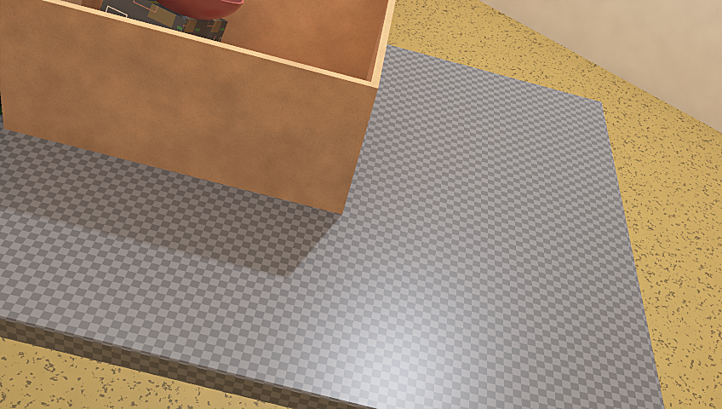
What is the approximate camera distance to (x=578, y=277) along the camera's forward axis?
0.863 m

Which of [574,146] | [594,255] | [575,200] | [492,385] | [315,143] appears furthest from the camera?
[574,146]

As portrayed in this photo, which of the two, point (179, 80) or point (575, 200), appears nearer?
point (179, 80)

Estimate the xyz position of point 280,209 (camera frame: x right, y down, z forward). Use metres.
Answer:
(-0.088, 0.005, 0.836)

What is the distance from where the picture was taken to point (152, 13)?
2.771ft

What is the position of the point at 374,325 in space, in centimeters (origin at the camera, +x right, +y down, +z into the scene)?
(1.3, 11.7, 74.5)

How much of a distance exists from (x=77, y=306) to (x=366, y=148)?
1.334ft

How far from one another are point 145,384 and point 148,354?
0.990 meters

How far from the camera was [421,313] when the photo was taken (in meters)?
0.769

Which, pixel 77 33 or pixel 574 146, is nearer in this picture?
pixel 77 33

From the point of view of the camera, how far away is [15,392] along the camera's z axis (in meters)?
1.512

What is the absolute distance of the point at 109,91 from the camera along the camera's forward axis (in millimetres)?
783

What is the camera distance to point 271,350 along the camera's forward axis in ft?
2.281

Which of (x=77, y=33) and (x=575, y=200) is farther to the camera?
(x=575, y=200)

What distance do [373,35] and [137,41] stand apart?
343 millimetres

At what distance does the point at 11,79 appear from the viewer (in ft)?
2.588

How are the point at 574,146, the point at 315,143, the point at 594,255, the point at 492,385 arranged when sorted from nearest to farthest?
the point at 492,385 < the point at 315,143 < the point at 594,255 < the point at 574,146

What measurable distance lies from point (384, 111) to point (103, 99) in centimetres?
37.8

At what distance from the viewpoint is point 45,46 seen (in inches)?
29.83

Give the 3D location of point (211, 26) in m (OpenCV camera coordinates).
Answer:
(-0.183, -0.217, 0.935)

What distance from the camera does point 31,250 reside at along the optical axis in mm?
718

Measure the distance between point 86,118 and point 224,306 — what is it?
0.263 meters

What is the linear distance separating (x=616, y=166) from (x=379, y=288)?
6.621 ft
